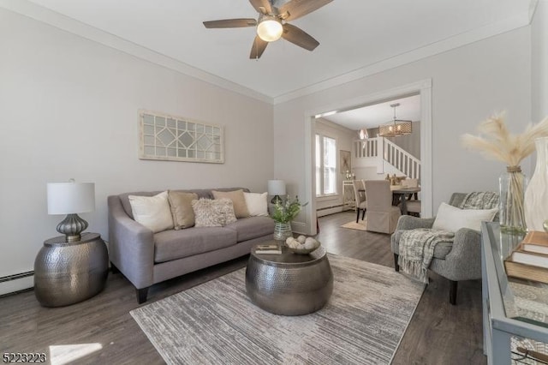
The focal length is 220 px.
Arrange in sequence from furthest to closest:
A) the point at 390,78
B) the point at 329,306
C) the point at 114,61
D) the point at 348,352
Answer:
the point at 390,78, the point at 114,61, the point at 329,306, the point at 348,352

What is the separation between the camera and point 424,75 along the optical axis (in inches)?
114

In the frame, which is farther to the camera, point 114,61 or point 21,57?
point 114,61

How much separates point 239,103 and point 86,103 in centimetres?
222

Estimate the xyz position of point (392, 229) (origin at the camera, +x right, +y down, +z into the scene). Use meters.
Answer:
(2.24, 0.88, 4.18)

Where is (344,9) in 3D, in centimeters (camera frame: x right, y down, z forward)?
(71, -173, 221)

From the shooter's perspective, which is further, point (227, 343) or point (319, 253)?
point (319, 253)

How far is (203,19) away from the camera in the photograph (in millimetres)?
2350

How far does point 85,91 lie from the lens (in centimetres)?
245

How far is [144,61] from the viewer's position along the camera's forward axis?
9.48ft

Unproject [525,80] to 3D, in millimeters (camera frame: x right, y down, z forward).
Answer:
(2631, -1071, 2314)

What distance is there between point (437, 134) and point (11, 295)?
4843 millimetres

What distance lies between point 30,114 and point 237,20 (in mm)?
2185

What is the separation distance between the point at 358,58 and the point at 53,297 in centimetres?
427

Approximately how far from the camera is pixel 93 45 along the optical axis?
98.7 inches

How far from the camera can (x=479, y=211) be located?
6.82 feet

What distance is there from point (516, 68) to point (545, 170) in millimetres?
2351

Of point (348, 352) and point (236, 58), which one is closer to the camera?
point (348, 352)

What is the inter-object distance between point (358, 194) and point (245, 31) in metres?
4.04

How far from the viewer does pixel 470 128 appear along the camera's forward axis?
102 inches

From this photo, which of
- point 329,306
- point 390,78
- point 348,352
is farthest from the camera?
point 390,78

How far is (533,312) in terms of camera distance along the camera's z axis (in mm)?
533

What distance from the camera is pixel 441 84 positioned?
277cm
